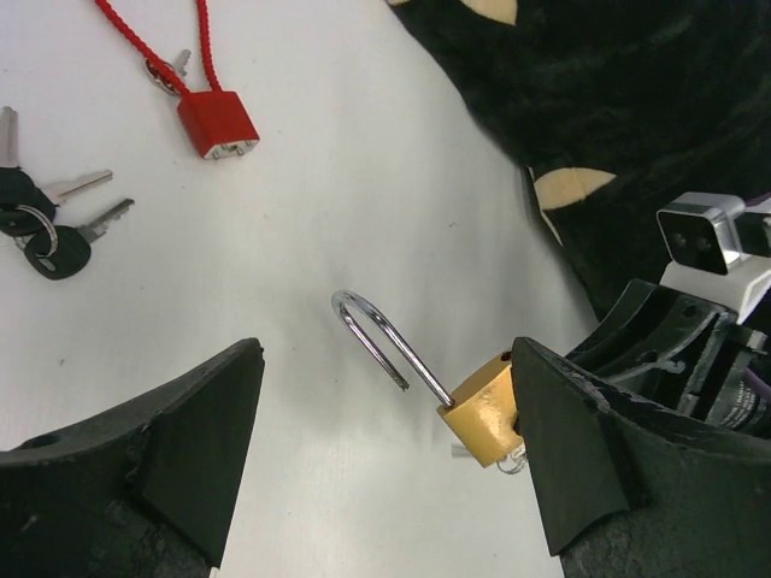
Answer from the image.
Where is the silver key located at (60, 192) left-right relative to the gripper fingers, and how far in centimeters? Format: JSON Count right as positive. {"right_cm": -15.0}
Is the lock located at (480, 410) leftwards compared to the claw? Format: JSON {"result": false}
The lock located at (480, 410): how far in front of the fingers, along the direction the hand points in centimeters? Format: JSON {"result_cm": 2.6}
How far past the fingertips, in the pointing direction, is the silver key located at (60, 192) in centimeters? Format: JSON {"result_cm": 9.1}
